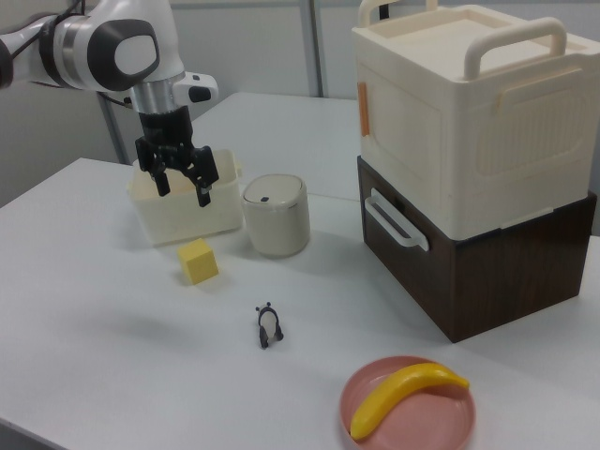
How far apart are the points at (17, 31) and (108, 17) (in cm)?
13.1
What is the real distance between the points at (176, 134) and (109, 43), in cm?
18.8
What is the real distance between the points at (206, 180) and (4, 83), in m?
0.304
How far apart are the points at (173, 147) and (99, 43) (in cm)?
22.0
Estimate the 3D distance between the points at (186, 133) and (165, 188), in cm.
14.1
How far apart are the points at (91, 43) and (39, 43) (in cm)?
9.2
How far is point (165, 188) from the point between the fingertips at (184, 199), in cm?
4.4
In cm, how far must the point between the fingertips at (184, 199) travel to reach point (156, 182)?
5.6
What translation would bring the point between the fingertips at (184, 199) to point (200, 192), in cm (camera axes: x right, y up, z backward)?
3.5, 0.9, 4.5
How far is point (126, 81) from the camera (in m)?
0.742
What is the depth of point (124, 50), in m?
0.722
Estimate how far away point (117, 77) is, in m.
0.729
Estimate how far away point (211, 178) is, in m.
0.900
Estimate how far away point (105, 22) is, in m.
0.715
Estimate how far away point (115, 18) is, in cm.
72.7
